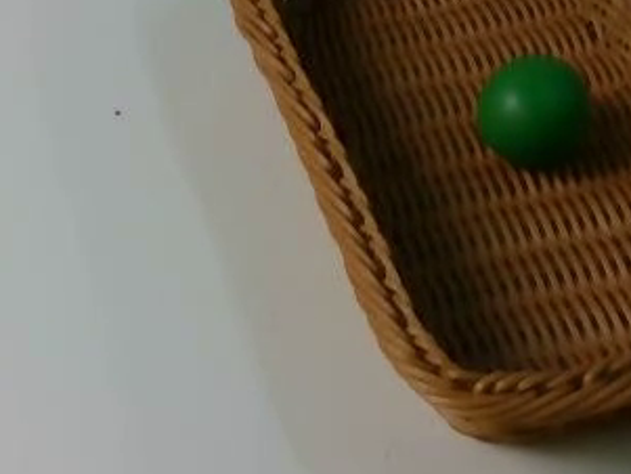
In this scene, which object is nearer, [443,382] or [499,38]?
[443,382]

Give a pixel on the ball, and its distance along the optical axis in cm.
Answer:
(533, 110), 51.0 cm

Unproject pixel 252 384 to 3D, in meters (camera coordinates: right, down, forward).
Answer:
(-0.023, 0.054, 0.470)

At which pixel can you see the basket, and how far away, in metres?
(309, 97), 0.485 metres

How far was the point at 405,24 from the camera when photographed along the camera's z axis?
59.2 cm

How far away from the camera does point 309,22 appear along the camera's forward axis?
0.59m

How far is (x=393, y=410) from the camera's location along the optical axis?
0.46 meters

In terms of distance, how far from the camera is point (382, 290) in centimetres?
43.5

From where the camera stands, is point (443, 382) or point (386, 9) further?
point (386, 9)

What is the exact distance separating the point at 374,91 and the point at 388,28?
0.137 feet

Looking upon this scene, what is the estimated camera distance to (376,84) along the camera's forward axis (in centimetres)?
56.6

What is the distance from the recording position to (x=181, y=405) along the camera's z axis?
0.46 metres

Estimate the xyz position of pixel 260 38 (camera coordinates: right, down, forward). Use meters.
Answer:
(-0.022, -0.078, 0.509)

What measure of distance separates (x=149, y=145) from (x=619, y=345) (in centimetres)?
21.0

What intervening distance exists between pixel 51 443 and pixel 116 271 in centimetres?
8.1

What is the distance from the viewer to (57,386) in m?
0.47

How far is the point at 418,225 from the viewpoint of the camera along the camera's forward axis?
515 mm

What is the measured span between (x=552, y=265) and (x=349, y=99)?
0.12m
